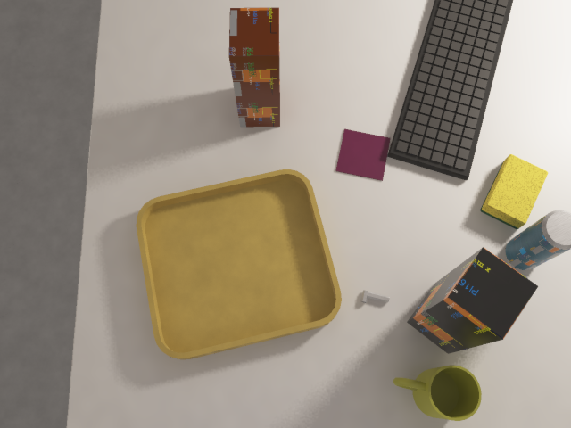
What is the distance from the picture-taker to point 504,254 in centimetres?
84.6

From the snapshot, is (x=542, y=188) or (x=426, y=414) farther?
(x=542, y=188)

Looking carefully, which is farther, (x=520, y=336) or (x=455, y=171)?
(x=455, y=171)

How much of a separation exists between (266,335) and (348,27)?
55.0 centimetres

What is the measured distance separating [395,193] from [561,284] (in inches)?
11.02

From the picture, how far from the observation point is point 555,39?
3.168ft

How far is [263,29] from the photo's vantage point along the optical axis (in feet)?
2.408

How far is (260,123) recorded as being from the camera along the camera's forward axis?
2.952ft

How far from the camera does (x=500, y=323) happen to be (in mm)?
603

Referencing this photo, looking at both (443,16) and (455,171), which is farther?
(443,16)

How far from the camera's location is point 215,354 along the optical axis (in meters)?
0.799

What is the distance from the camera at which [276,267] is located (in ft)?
2.742

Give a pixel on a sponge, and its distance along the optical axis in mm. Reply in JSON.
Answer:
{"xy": [514, 192], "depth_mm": 846}

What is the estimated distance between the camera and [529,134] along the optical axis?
909 mm

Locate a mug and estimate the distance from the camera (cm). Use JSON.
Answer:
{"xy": [446, 392], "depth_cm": 78.0}

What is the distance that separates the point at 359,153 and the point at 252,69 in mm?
238

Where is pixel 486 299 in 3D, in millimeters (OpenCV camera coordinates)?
(221, 93, 611)

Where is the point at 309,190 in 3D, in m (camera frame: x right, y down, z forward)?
(0.036, -0.036, 0.849)

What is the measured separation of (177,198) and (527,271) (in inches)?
21.29
